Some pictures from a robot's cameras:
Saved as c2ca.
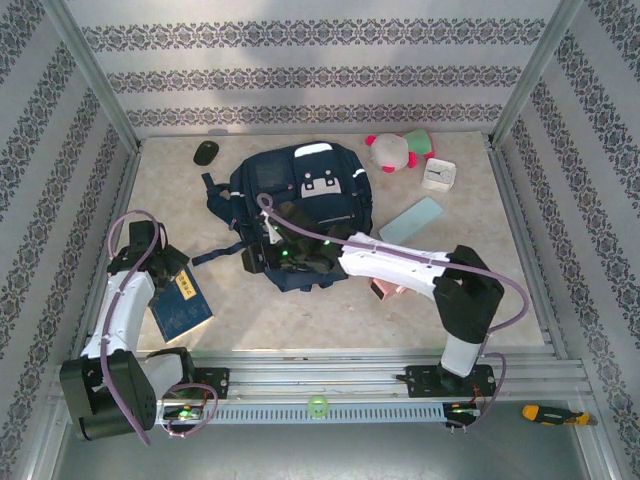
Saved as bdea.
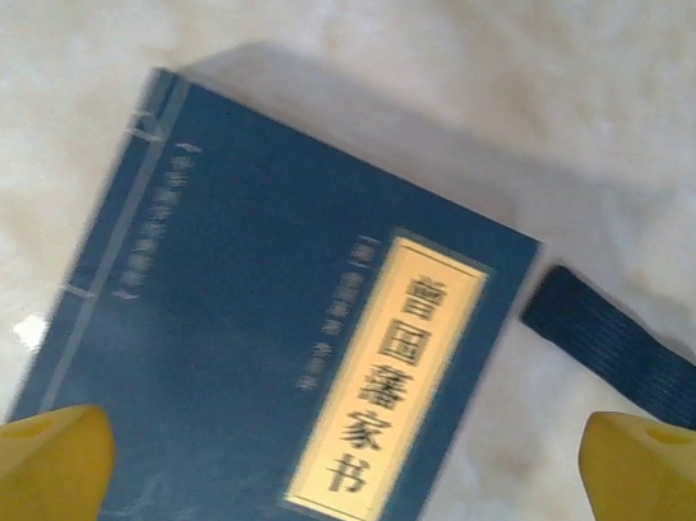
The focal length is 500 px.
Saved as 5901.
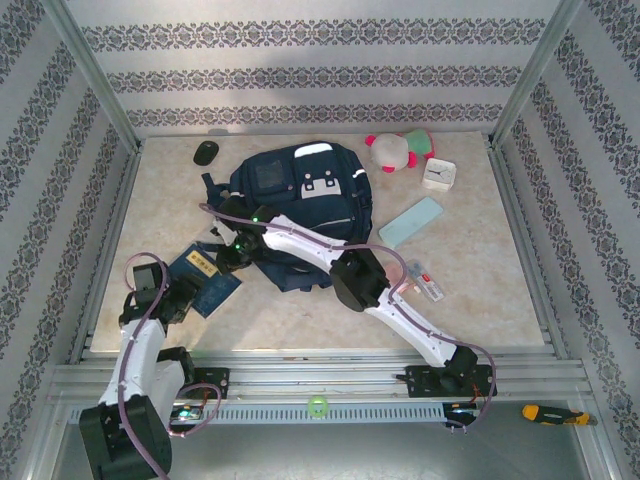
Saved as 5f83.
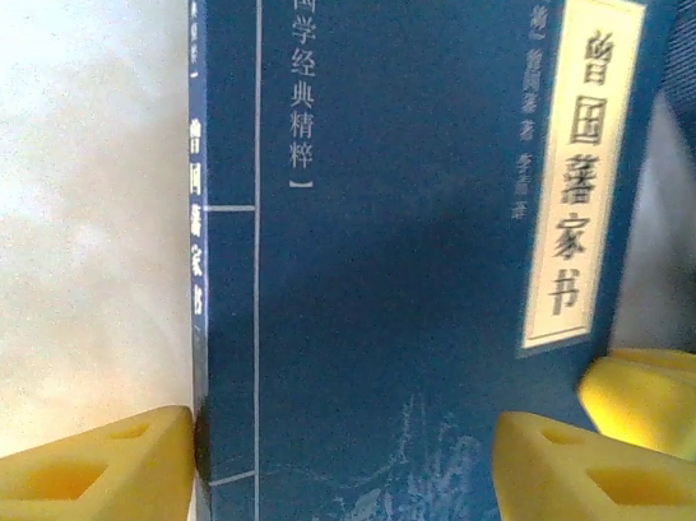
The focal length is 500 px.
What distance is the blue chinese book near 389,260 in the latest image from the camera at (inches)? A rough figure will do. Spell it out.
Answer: four inches
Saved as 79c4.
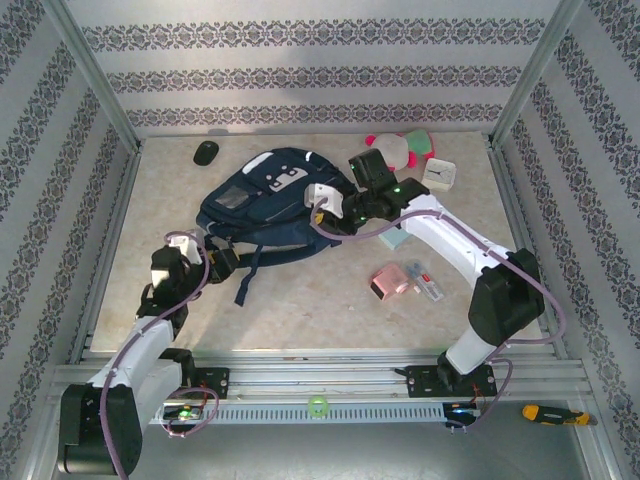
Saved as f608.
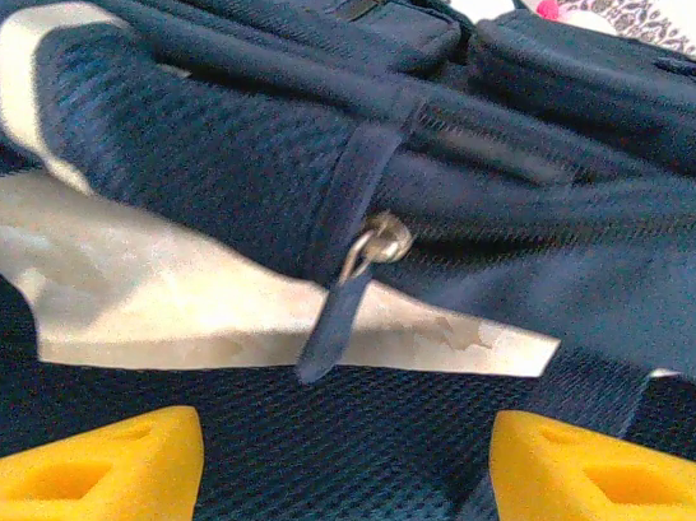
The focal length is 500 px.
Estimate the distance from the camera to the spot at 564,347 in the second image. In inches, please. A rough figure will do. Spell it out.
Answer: seven inches
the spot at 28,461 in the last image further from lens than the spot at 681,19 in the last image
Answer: nope
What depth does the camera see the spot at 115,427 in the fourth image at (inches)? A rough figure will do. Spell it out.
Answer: three inches
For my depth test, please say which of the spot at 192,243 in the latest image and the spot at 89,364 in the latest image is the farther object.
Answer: the spot at 192,243 in the latest image
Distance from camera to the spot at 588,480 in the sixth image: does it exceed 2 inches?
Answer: yep
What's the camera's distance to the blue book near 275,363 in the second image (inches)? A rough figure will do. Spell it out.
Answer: six inches
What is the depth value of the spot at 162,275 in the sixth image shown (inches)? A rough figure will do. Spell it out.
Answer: eight inches
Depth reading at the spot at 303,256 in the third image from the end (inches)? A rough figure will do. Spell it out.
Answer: four inches
